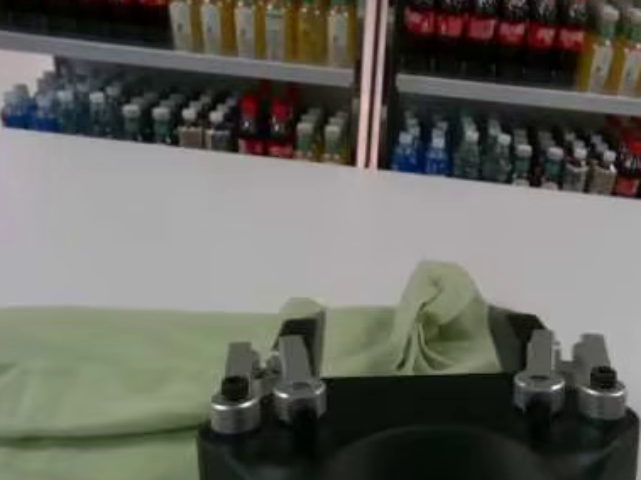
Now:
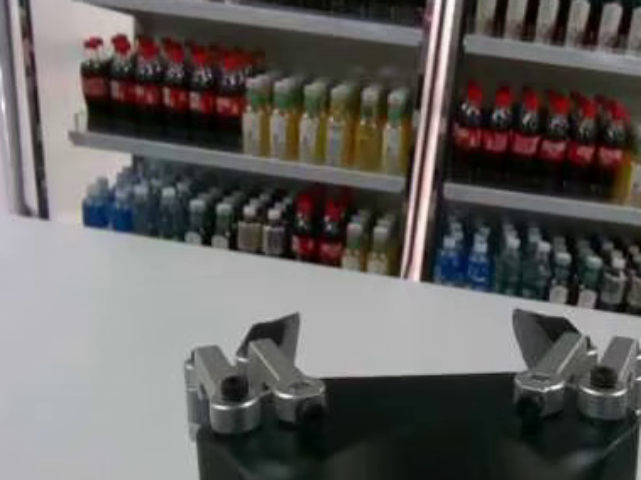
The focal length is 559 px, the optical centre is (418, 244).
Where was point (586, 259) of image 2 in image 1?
[547, 150]
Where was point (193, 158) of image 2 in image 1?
[118, 56]
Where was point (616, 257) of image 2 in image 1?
[578, 147]
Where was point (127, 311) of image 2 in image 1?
[19, 213]
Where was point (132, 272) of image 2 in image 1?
[28, 171]
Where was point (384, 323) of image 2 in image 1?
[319, 212]
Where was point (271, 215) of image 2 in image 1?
[213, 118]
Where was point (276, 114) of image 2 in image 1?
[207, 2]
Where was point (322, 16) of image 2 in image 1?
out of view
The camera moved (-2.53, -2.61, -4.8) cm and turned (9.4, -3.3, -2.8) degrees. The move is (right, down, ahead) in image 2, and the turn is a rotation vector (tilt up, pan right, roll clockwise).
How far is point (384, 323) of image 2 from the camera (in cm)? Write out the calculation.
Match in image 1: (319, 212)
Lens distortion: small
Corrected for the turn = (319, 212) rotated by (-9.4, 3.3, 2.8) degrees = (351, 300)
Disparity in x = 351 - 384 = -33 px
Pixels from centre = 351 - 418 = -67 px
Depth = (focal length · move right - pixels from centre · move ahead) / disparity = (559 · (-2.53) - (-67) · (-4.8)) / (-33) = (-1414.27 - 321.6) / (-33) = -1735.87 / (-33) = 52.6 cm
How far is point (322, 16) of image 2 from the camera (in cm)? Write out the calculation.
Match in image 1: out of view, so can't triangulate
Depth ≈ 132.6 cm
